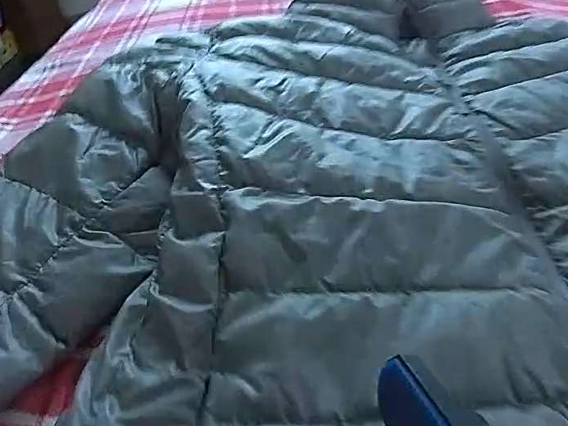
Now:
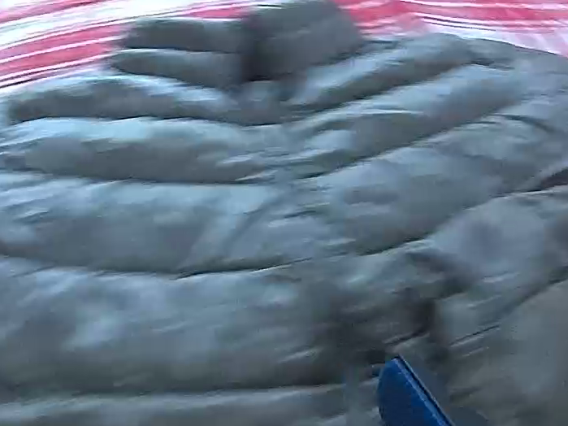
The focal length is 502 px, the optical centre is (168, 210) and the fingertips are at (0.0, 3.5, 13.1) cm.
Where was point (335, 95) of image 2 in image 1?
[478, 48]
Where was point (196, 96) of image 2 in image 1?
[370, 38]
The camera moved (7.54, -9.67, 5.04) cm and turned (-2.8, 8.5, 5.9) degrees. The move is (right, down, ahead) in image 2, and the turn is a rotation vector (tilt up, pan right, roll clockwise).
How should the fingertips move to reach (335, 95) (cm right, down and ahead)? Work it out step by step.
Same point in image 1: (478, 48)
Lens distortion: too large to triangulate
Depth ≈ 31.3 cm
Right of the camera ≈ 11.0 cm
Down from the camera ≈ -7.6 cm
Offset = (right, down, depth) - fingertips = (11.0, -7.6, 31.3) - (0.0, 3.5, 13.1) = (11.0, -11.1, 18.2) cm
Between the fingers? no
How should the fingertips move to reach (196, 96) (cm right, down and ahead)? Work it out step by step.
Same point in image 1: (370, 38)
Lens distortion: too large to triangulate
Depth ≈ 32.8 cm
Right of the camera ≈ 1.9 cm
Down from the camera ≈ -7.6 cm
Offset = (right, down, depth) - fingertips = (1.9, -7.6, 32.8) - (0.0, 3.5, 13.1) = (1.9, -11.1, 19.7) cm
Between the fingers? no
